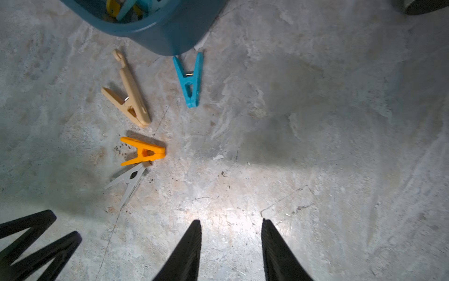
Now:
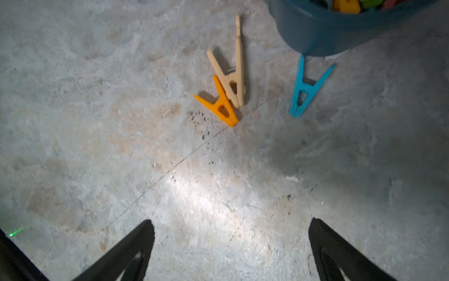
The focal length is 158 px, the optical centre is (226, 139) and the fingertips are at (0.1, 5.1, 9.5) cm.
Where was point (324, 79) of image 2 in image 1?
[198, 66]
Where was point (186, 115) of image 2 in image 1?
[113, 152]
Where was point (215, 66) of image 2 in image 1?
[112, 101]
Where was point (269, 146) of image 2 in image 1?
[188, 141]
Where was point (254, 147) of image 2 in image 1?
[178, 148]
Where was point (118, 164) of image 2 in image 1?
[76, 227]
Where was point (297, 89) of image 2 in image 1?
[182, 84]
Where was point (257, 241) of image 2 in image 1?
[217, 225]
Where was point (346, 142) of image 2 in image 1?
[242, 105]
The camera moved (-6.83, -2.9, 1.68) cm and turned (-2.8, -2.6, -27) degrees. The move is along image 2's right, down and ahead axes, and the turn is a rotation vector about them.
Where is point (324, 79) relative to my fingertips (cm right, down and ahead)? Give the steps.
Match in image 1: (198, 66)
Lens distortion: small
With the camera's turn undone = (198, 66) rotated by (2.8, 2.6, 27) degrees = (243, 54)
Shift in x = 243 − 324 = -81 px
Pixels from centre = 243 − 226 = 17 px
Depth = (focal length × move right − pixels from centre × move ahead) ÷ shift = (158 × (-6.83) − 17 × 1.68) ÷ (-81) = (-1079.14 − 28.56) ÷ (-81) = -1107.7 ÷ (-81) = 13.7 cm
Right of the camera ≈ 8.5 cm
Down from the camera ≈ -4.8 cm
From the fingertips = (right, down, depth) − fingertips = (8.5, -4.8, 13.7) − (0.1, 5.1, 9.5) = (8.4, -9.9, 4.2) cm
Between the fingers? no
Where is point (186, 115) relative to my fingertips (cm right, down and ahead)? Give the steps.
Match in image 1: (113, 152)
Lens distortion: small
With the camera's turn undone = (113, 152) rotated by (2.8, 2.6, 27) degrees = (131, 95)
Shift in x = 131 − 186 = -55 px
Pixels from centre = 131 − 226 = -95 px
Depth = (focal length × move right − pixels from centre × move ahead) ÷ shift = (158 × (-6.83) − (-95) × 1.68) ÷ (-55) = (-1079.14 − (-159.6)) ÷ (-55) = -919.54 ÷ (-55) = 16.7 cm
Right of the camera ≈ -4.2 cm
Down from the camera ≈ -2.3 cm
From the fingertips = (right, down, depth) − fingertips = (-4.2, -2.3, 16.7) − (0.1, 5.1, 9.5) = (-4.3, -7.4, 7.2) cm
Between the fingers? no
